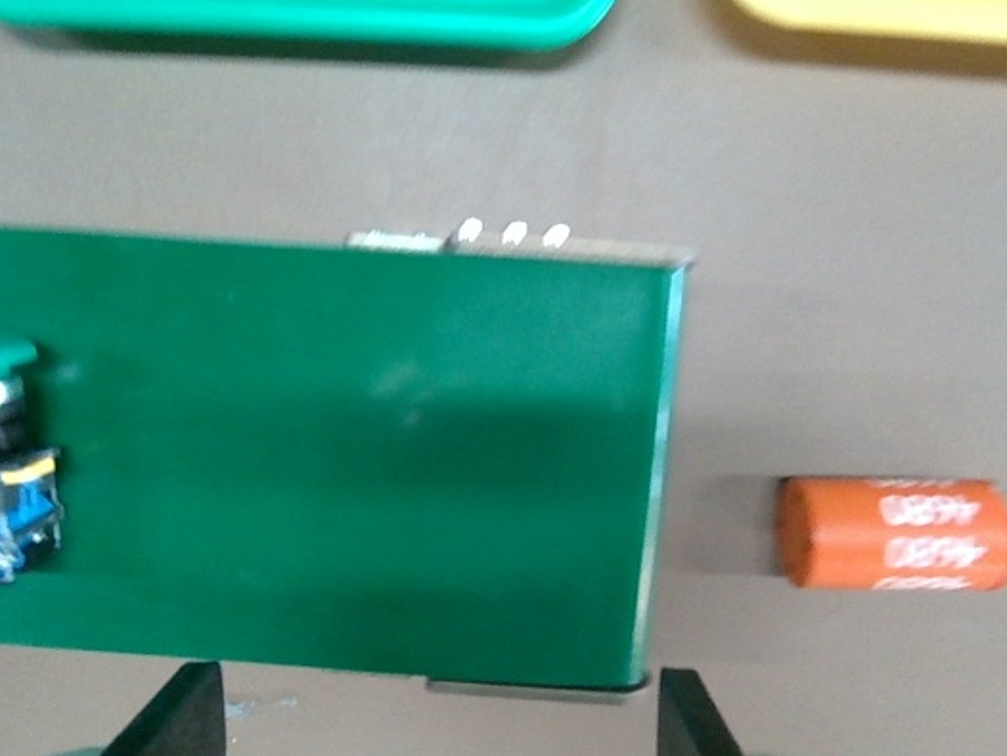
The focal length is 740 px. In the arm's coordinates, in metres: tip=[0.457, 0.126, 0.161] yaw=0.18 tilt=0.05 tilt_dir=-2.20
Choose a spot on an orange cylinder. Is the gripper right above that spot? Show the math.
Orange cylinder: at (850, 533)
Going straight down, the gripper lands at: (472, 548)
Error right in the picture ≈ 0.144 m
Error up in the picture ≈ -0.005 m (measured in the arm's xy plane; from this camera angle, the point appears above the landing spot)
Picture right, in the arm's axes = (cos(yaw), sin(yaw)) = (cos(0.18), sin(0.18)) = (0.984, 0.179)
Picture up, in the arm's axes = (-sin(yaw), cos(yaw)) = (-0.179, 0.984)
Move = error right × picture right + error up × picture up = 0.144 × (0.984, 0.179) + (-0.005) × (-0.179, 0.984) = (0.143, 0.021) m
Goal = tip + move = (0.457, 0.126) + (0.143, 0.021) = (0.600, 0.147) m
Length of the move = √(0.143² + 0.021²) = 0.145 m
Lined up (within 0.02 m)? 0.145 ≥ 0.02, so no
